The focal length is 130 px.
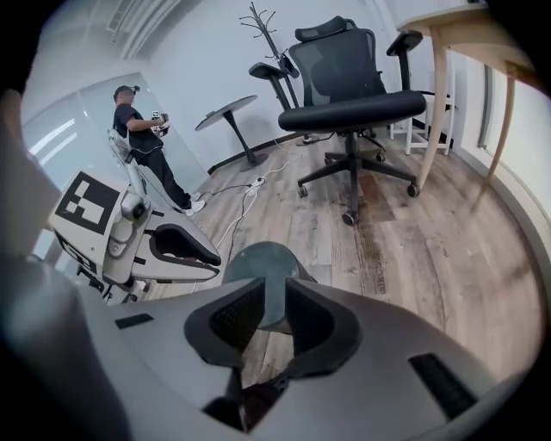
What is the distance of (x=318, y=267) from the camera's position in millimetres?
489

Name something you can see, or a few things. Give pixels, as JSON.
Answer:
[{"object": "wastebasket", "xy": [261, 261]}]

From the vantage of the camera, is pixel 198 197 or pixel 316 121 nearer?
pixel 316 121

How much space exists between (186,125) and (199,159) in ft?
2.298

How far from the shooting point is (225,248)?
752 millimetres

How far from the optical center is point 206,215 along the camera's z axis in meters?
1.157

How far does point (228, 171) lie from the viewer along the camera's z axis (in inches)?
73.39

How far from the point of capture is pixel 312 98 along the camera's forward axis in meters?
0.622

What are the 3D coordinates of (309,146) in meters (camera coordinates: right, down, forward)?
(0.365, -0.808, 1.376)

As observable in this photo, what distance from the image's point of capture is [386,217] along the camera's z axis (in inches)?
19.71

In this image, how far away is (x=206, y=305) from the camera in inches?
2.15

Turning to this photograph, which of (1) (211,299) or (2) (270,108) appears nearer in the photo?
(1) (211,299)

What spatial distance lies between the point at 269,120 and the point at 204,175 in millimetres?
1523

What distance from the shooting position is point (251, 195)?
3.535 ft

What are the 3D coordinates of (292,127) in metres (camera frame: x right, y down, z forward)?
(0.051, -0.311, 0.403)

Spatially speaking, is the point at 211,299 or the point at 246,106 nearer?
the point at 211,299

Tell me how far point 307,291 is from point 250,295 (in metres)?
0.039

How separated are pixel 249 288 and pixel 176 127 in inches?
115.67
